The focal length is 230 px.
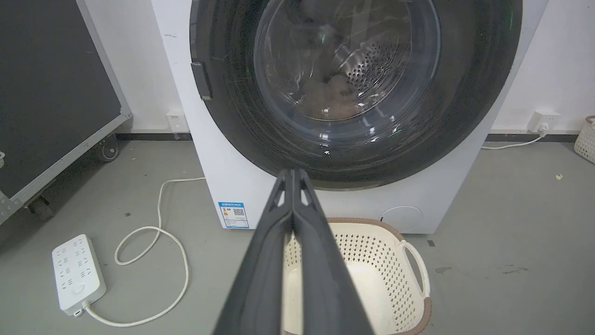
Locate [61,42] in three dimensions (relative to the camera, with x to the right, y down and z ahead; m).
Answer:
(-0.810, -0.415, 0.730)

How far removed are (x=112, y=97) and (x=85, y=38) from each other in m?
0.24

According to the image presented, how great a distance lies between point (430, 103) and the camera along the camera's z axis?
385 millimetres

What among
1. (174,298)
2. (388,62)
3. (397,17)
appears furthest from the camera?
(174,298)

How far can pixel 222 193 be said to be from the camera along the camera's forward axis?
0.59m

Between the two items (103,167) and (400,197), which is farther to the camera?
(103,167)

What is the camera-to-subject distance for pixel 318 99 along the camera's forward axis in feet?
1.52

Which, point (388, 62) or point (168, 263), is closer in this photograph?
point (388, 62)

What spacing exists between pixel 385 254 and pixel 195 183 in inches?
28.17

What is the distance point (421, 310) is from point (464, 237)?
39.3 centimetres

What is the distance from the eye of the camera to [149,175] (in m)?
0.95

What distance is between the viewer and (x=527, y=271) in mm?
567

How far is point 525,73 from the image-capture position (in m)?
0.87

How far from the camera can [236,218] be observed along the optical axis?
0.64 meters

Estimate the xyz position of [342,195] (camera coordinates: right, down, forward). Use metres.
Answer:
(0.116, 0.083, 0.565)

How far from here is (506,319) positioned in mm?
483

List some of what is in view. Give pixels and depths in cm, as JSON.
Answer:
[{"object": "steel drum", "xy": [366, 69], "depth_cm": 42.2}, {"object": "door", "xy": [242, 130], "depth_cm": 43.9}, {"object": "black wheeled case", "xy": [46, 93], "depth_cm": 69.5}]

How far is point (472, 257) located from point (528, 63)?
820 millimetres
